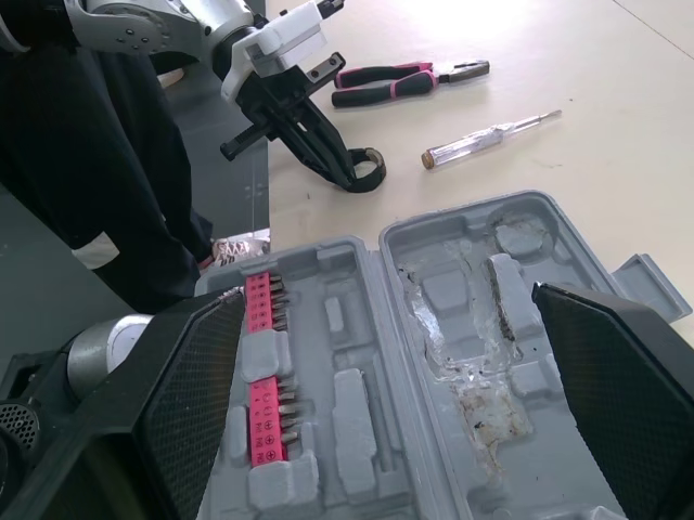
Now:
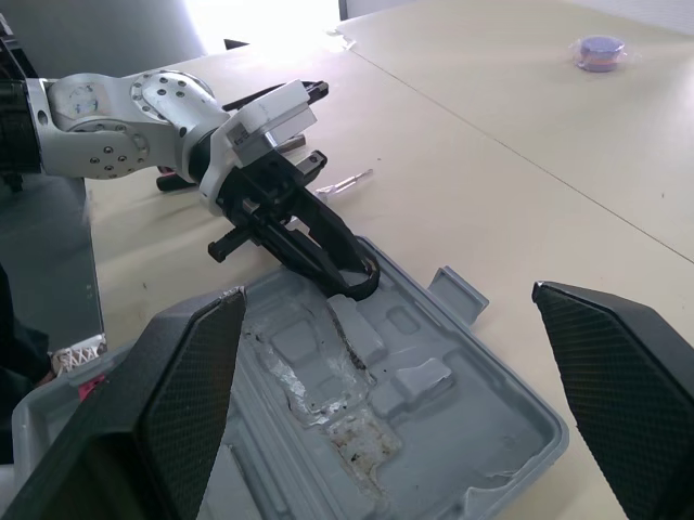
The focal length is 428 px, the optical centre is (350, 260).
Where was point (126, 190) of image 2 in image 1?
hidden
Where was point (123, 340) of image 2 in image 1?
[282, 245]
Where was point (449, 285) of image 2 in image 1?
[642, 277]
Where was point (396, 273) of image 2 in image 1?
[576, 245]
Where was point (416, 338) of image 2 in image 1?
hidden
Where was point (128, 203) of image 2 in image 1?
hidden
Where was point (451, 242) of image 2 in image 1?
[652, 227]
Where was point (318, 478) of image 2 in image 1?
[439, 432]
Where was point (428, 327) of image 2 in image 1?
hidden
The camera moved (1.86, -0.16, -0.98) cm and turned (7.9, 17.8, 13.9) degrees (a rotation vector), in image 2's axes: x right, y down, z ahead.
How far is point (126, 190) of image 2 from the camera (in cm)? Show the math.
In image 1: hidden, so can't triangulate
Depth ~ 42.7 cm
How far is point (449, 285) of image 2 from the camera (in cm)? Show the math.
In image 1: (642, 277)
Lens distortion: small
Corrected for the turn = (642, 277) rotated by (-7.9, -17.8, -13.9) degrees = (481, 283)
Parallax in x = 481 - 449 = 32 px
Pixels from centre = 481 - 350 = 131 px
Depth = (focal length * move right - pixels from centre * move ahead) / parallax = (428 * 1.86 - 131 * (-0.98)) / 32 = (796.08 - (-128.38)) / 32 = 924.46 / 32 = 28.9 cm
